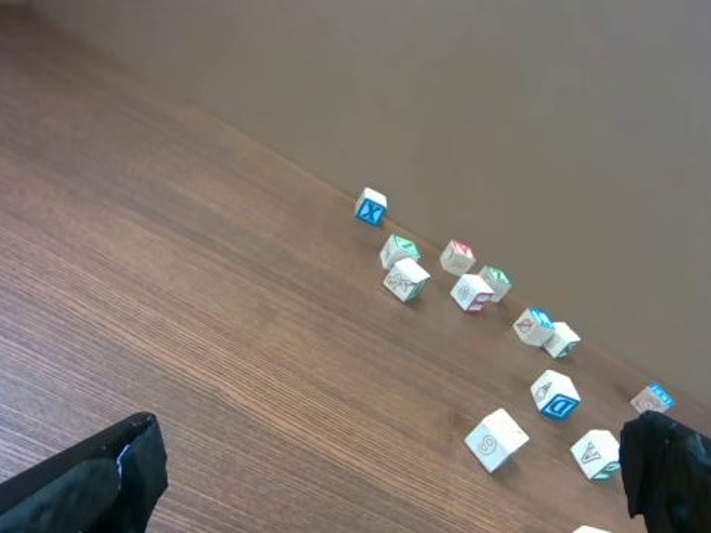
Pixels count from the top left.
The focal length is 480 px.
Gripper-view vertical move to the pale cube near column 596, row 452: down
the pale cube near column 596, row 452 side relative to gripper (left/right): right
